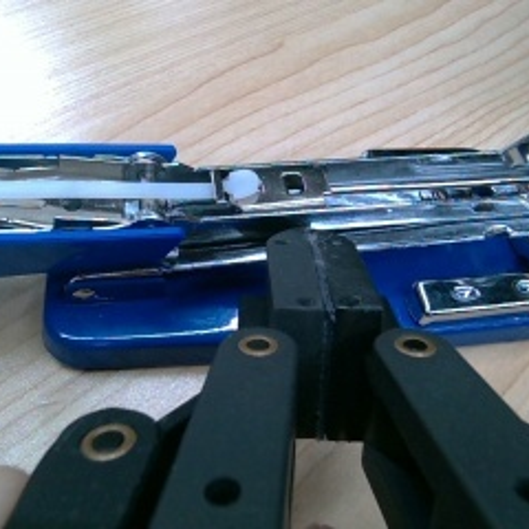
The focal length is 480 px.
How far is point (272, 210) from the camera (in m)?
0.10
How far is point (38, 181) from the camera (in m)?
0.10
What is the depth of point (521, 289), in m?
0.12
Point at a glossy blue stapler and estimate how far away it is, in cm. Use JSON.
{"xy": [142, 228], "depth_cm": 9.3}
